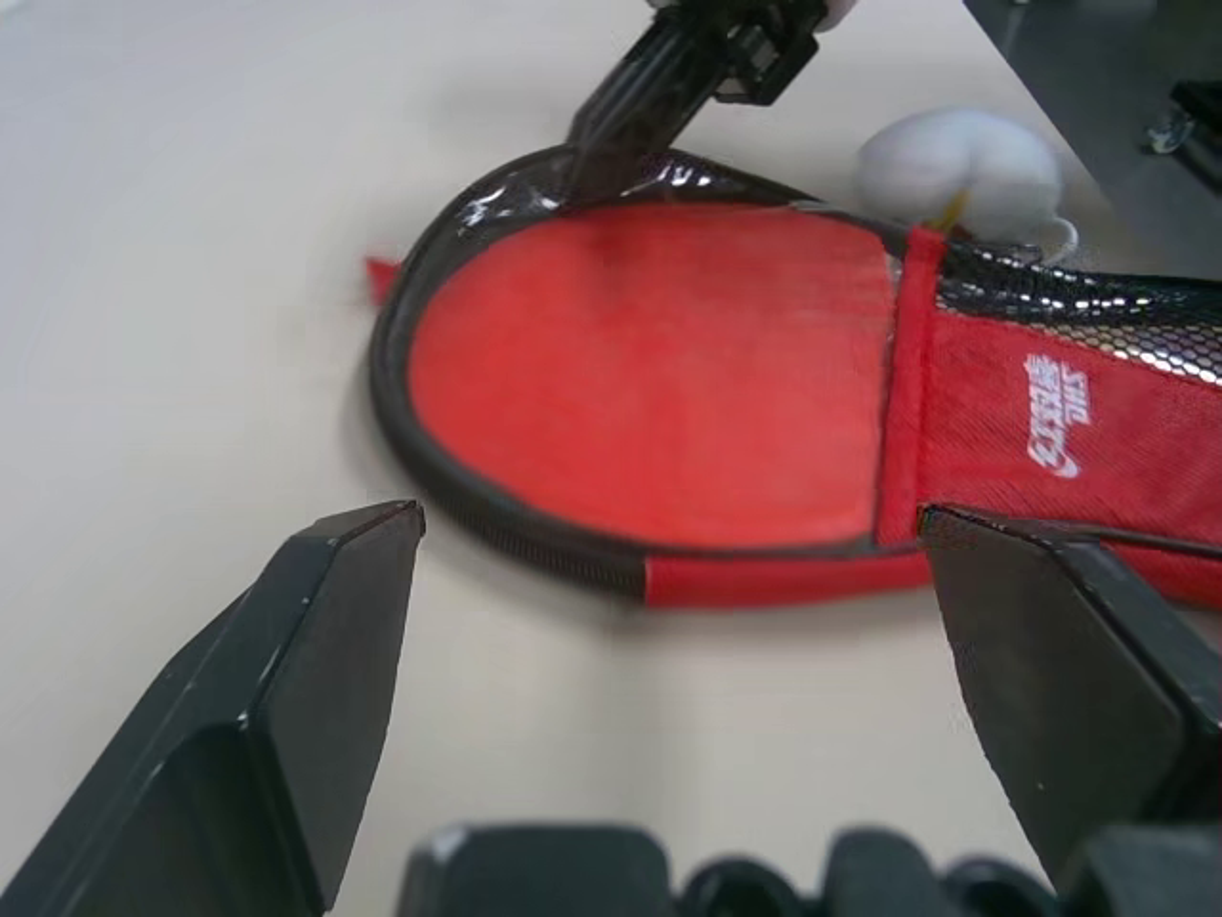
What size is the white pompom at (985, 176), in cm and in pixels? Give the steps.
True size ≈ 7.3 cm
Edge pixels: (862, 148), (1061, 193)
Size in pixels = √((1061 - 862)² + (193 - 148)²) = 204 px
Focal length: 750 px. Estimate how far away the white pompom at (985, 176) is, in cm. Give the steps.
Depth = focal length × true size / size in pixels = 750 × 7.3 / 204 = 26.8 cm
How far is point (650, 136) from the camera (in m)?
0.237
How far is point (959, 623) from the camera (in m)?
0.092
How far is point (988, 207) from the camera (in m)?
0.265
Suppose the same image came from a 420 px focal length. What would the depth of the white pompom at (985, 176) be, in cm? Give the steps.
Depth = focal length × true size / size in pixels = 420 × 7.3 / 204 = 15.0 cm
